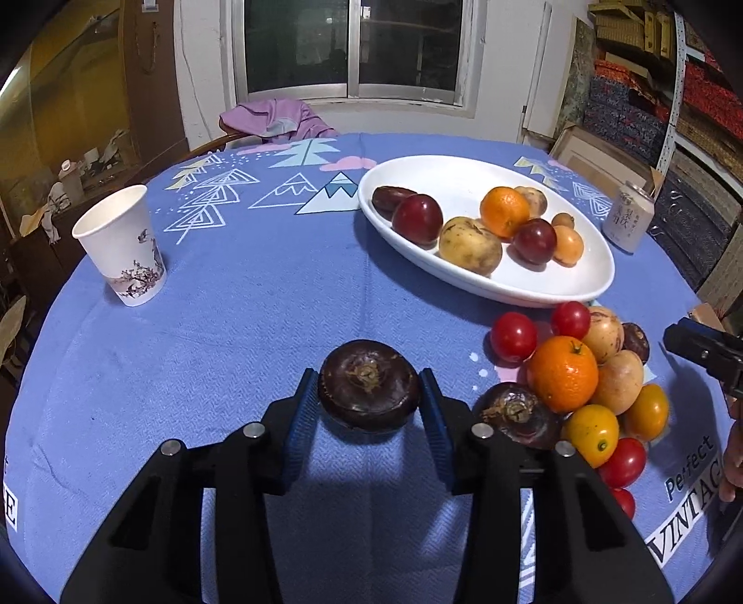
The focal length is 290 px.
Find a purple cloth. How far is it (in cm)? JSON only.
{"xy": [279, 119], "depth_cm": 81.0}
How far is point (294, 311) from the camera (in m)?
0.185
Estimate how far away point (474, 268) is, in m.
0.175
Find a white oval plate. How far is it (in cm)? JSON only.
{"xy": [571, 284], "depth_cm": 20.2}
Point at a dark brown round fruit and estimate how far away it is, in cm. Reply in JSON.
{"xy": [367, 404], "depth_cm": 10.3}
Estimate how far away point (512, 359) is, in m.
0.150
